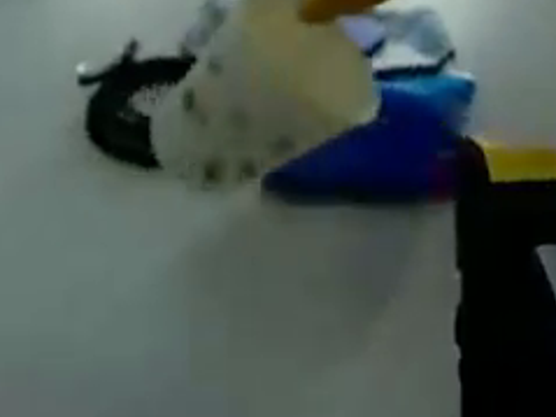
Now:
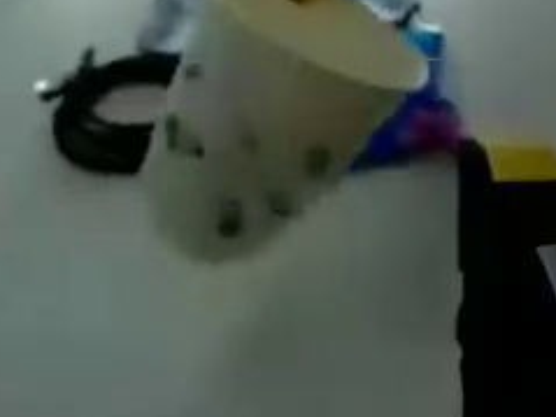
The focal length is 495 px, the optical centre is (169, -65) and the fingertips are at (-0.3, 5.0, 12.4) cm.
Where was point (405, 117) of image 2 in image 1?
[422, 154]
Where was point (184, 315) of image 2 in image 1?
[192, 308]
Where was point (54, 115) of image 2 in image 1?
[90, 100]
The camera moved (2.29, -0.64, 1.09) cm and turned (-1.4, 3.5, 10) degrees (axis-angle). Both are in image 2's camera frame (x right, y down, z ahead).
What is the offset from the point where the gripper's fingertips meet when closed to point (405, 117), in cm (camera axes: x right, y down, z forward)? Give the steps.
In image 1: (422, 154)
Lens distortion: too large to triangulate
Estimated depth ≈ 24.1 cm
Right of the camera ≈ 13.3 cm
Down from the camera ≈ 10.2 cm
From the fingertips = (right, down, depth) - fingertips = (13.3, 10.2, 24.1) - (-0.3, 5.0, 12.4) = (13.6, 5.2, 11.7) cm
Would the fingertips close on that exact spot? no
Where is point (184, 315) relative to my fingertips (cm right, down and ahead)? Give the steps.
In image 1: (192, 308)
Lens distortion: too large to triangulate
Estimated depth ≈ 17.8 cm
Right of the camera ≈ 0.7 cm
Down from the camera ≈ 17.5 cm
From the fingertips = (right, down, depth) - fingertips = (0.7, 17.5, 17.8) - (-0.3, 5.0, 12.4) = (1.0, 12.5, 5.4) cm
Would the fingertips close on that exact spot? no
